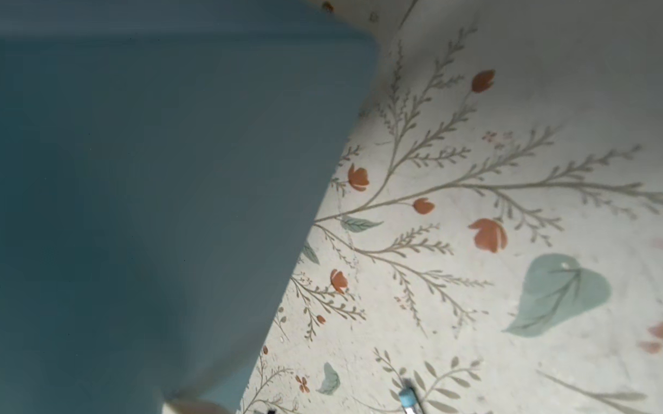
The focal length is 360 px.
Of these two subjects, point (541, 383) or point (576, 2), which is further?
point (541, 383)

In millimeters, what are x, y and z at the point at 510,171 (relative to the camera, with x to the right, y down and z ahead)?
(54, -10, 127)

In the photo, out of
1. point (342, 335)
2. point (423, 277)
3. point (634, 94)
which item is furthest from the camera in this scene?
point (342, 335)

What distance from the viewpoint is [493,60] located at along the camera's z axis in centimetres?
12.3

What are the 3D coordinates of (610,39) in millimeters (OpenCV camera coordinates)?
(67, -38, 107)

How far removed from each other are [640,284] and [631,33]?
2.36 inches

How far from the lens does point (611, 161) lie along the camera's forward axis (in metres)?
0.11

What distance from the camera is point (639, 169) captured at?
10.8 cm

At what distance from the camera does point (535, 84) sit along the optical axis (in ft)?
0.39

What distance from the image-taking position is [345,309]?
189mm

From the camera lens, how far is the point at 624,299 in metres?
0.12

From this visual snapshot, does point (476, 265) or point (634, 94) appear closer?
point (634, 94)

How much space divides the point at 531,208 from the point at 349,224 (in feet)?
0.24

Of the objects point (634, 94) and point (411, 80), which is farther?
point (411, 80)

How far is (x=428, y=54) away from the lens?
135 millimetres

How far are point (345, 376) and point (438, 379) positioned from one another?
0.06 meters

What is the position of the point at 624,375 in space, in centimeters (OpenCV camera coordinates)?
(8.3, 4.6, 11.9)

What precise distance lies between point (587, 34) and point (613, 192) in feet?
0.13

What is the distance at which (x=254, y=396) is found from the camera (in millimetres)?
284

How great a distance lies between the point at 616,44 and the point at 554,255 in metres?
0.05

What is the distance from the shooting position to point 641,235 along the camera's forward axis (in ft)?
0.36

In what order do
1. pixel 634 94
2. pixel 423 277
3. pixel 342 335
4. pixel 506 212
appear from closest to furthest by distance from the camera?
pixel 634 94
pixel 506 212
pixel 423 277
pixel 342 335

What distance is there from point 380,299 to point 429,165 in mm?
62
